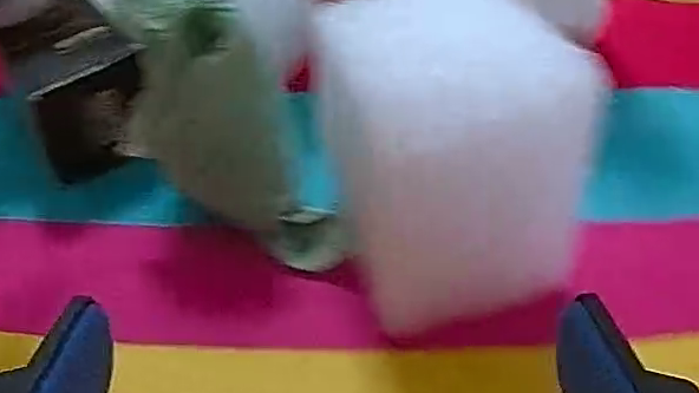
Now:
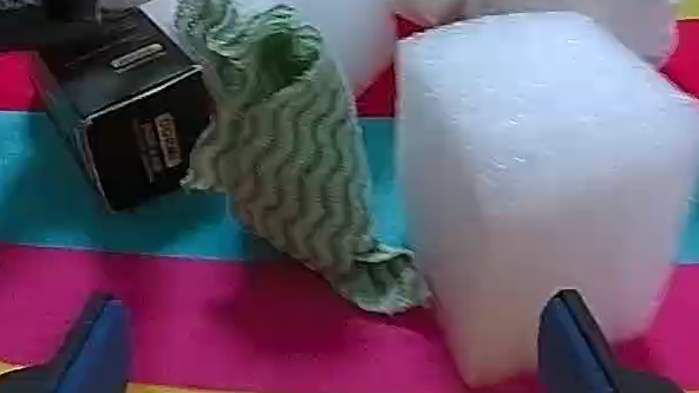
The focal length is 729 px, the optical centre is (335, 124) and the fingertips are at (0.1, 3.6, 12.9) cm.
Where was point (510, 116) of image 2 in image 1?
[410, 76]
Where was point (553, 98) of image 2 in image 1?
[453, 59]
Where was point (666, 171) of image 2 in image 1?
[564, 128]
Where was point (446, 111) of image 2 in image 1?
[352, 74]
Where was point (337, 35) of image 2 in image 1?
[264, 13]
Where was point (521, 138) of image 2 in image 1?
[419, 96]
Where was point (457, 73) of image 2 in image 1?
[363, 40]
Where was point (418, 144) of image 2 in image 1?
[338, 110]
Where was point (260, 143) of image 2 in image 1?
[187, 113]
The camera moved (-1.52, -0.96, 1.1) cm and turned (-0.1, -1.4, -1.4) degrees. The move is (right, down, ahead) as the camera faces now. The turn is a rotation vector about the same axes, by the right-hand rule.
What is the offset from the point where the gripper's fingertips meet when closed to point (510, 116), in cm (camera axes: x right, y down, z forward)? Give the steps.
Same point in image 1: (410, 76)
Lens distortion: small
With the camera's turn undone = (410, 76) rotated by (0.1, 1.4, 1.4) degrees = (429, 77)
Parallax in x = 429 - 510 = -81 px
Pixels from centre = 429 - 335 = 94 px
Depth = (focal length · move right - pixels from centre · move ahead) / parallax = (729 · (-1.52) - 94 · 1.1) / (-81) = (-1108.08 - 103.4) / (-81) = -1211.48 / (-81) = 15.0 cm
Right of the camera = (x - centre x) · depth / focal length = (510 - 335) · 15.0 / 729 = 3.6 cm
Down from the camera = (y - centre y) · depth / focal length = (116 - 124) · 15.0 / 729 = -0.2 cm
Offset = (right, down, depth) - fingertips = (3.6, -0.2, 15.0) - (0.1, 3.6, 12.9) = (3.5, -3.8, 2.1) cm
Between the fingers? no
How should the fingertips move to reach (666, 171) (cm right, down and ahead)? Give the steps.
Same point in image 1: (564, 128)
Lens distortion: too large to triangulate
Depth by eye ≈ 13.7 cm
Right of the camera ≈ 6.7 cm
Down from the camera ≈ 1.0 cm
Offset = (right, down, depth) - fingertips = (6.7, 1.0, 13.7) - (0.1, 3.6, 12.9) = (6.6, -2.6, 0.8) cm
Between the fingers? no
